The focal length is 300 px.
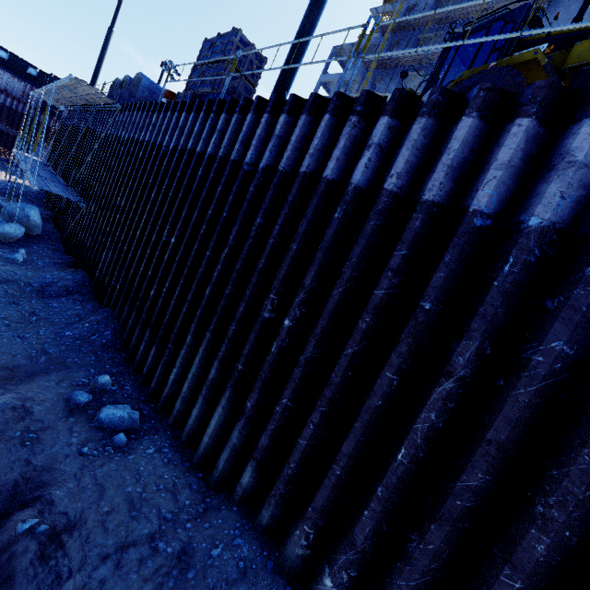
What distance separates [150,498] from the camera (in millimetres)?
3877

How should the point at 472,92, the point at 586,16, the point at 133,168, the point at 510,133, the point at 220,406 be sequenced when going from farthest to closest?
the point at 586,16 → the point at 133,168 → the point at 220,406 → the point at 472,92 → the point at 510,133

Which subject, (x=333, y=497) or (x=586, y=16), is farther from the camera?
(x=586, y=16)

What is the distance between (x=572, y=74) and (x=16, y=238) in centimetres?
1674

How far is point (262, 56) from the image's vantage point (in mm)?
9141

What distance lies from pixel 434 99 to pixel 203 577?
5784 millimetres

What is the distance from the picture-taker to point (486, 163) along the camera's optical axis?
9.55 feet

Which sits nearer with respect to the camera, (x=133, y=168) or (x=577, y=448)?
(x=577, y=448)

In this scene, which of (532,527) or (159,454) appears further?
(159,454)

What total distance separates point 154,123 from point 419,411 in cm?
1017

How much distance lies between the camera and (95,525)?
335 cm

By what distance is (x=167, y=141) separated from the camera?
789 centimetres

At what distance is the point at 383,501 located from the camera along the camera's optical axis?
9.37 ft

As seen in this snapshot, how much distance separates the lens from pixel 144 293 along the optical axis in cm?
709

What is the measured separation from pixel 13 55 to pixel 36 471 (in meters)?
57.5

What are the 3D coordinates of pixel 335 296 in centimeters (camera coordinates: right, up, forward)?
(49, -2, 363)

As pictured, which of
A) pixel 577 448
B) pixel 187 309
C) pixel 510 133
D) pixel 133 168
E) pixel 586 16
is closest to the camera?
pixel 577 448

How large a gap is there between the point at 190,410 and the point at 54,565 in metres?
2.51

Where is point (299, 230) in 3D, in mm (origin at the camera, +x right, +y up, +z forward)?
(59, 930, 4223)

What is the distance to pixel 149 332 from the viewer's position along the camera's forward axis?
21.4 ft

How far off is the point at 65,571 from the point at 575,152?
5.98 meters

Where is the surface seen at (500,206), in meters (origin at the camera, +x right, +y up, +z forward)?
(1.93, 0.84, 2.78)

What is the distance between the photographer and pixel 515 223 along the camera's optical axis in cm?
267
